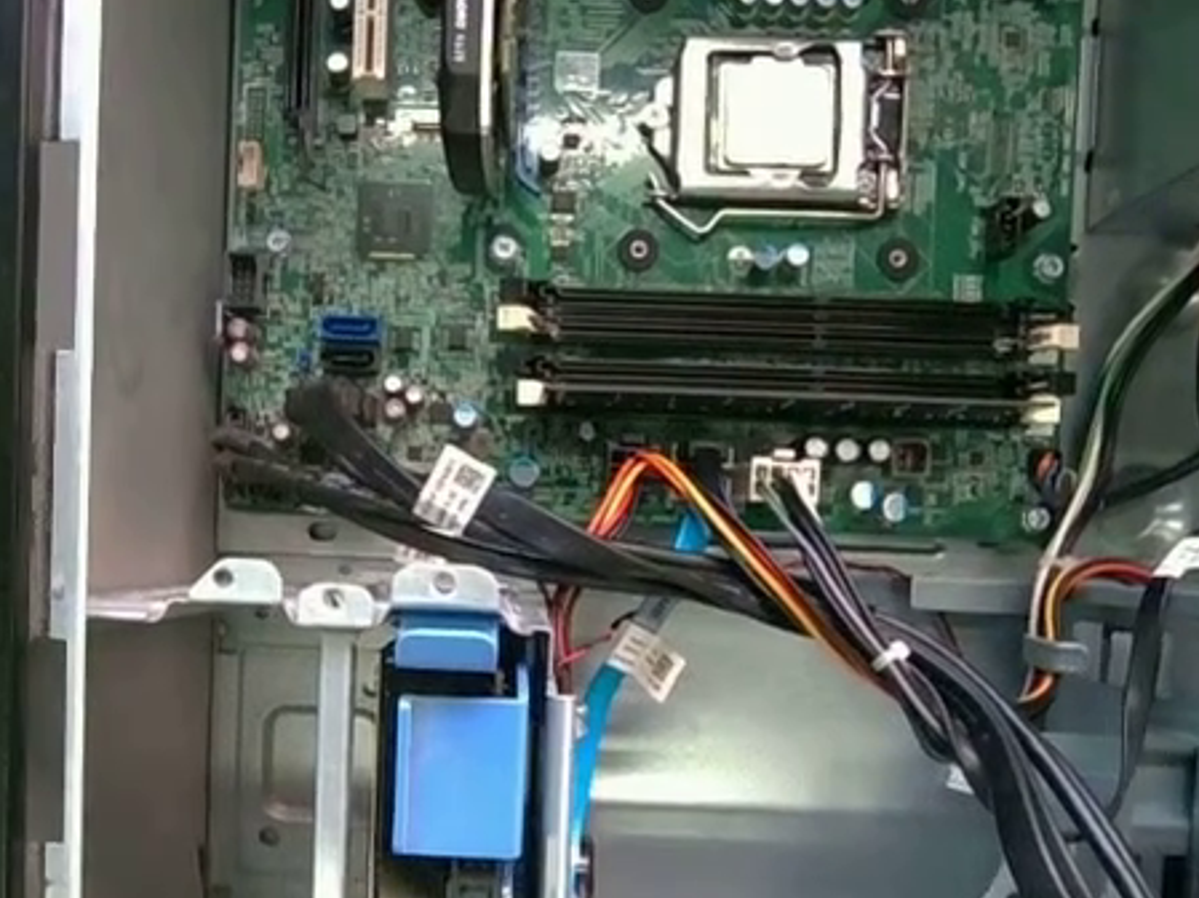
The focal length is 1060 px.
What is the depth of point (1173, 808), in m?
0.312
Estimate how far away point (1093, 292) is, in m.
0.314
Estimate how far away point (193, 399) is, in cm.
29.0
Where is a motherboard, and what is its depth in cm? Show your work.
Position in the image: (716, 201)
Endpoints: (231, 214), (1069, 241)
Size in pixels = sqrt((1069 - 231)^2 + (241 - 214)^2) = 838 px
Physical size: about 24.5 cm
Distance from the camera = focal length * physical size / size in pixels = 1060 * 24.5 / 838 = 31.0 cm
